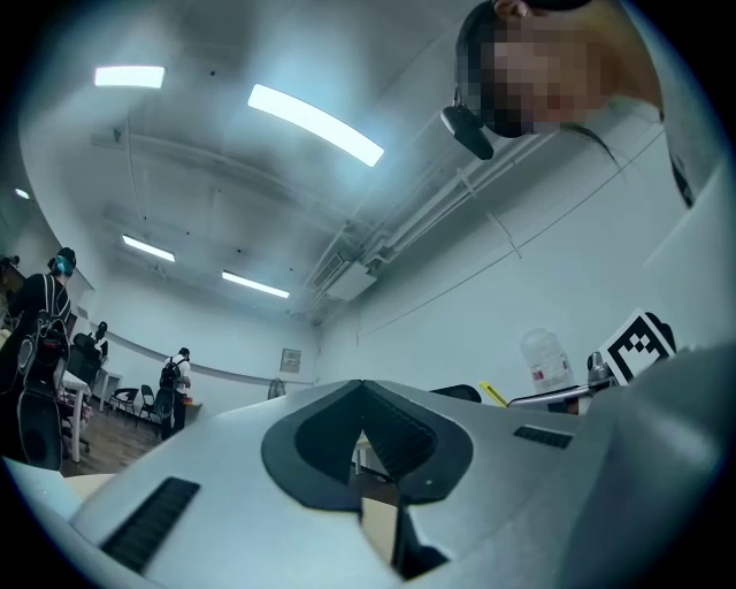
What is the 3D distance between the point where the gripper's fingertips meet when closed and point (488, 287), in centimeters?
188.3

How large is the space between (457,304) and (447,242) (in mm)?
880

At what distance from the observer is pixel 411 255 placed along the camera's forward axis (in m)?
2.66

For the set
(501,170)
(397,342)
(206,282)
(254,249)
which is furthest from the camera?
(206,282)

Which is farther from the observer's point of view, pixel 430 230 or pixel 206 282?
pixel 206 282

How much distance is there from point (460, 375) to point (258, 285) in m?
3.28

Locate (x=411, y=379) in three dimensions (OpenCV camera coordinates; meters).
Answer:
(0.553, 1.057, 1.971)

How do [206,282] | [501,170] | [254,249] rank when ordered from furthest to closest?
1. [206,282]
2. [254,249]
3. [501,170]

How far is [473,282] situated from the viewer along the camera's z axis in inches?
66.51

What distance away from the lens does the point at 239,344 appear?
3408 mm

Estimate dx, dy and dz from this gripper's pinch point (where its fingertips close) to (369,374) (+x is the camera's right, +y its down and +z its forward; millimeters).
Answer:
(47, 1231, 2481)

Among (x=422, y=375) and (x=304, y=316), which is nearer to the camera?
(x=422, y=375)

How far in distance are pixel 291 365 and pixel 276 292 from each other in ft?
6.80

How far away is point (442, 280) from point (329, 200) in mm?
1945

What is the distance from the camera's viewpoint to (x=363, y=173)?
2050mm

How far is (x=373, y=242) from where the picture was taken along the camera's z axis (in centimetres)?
242.3

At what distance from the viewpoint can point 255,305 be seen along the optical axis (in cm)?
397.6

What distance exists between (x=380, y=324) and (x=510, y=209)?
236.1cm

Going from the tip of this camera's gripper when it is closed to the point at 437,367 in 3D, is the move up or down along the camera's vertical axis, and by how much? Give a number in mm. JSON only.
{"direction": "down", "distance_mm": 766}

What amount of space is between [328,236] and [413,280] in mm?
1589

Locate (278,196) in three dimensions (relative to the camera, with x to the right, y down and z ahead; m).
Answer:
(-1.237, -1.383, 2.113)

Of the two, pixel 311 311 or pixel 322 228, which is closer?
pixel 322 228

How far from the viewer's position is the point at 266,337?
384.7 centimetres

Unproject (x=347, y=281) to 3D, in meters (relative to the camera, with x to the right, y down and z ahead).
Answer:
(-0.308, -0.206, 2.882)

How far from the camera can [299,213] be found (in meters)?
2.25

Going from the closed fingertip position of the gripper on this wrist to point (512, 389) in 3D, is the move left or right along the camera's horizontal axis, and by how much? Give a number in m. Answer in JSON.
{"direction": "right", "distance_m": 1.217}

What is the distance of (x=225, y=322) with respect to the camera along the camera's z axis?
338.0 centimetres
